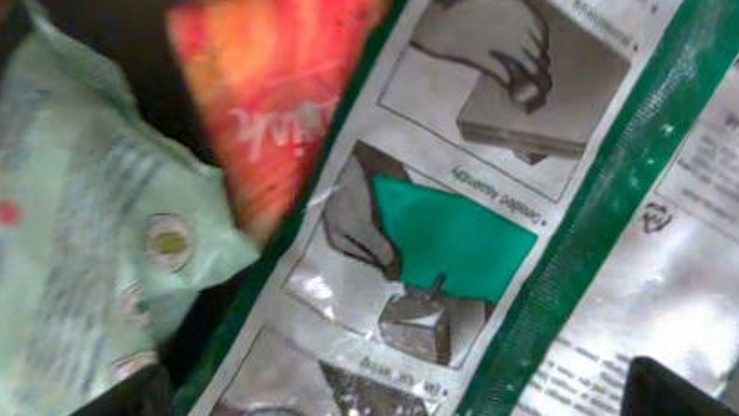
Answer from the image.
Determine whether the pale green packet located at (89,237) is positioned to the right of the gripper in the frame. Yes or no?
No

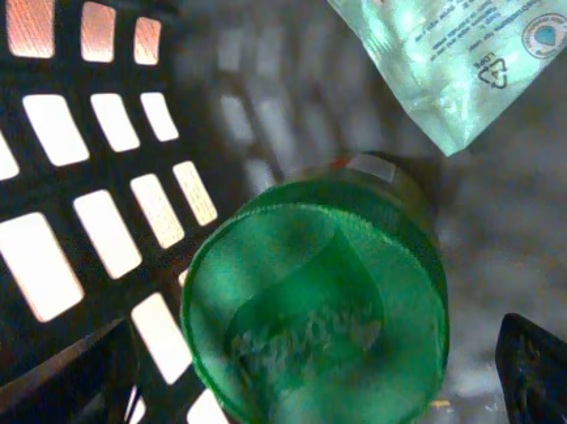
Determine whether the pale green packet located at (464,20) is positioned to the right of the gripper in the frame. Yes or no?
Yes

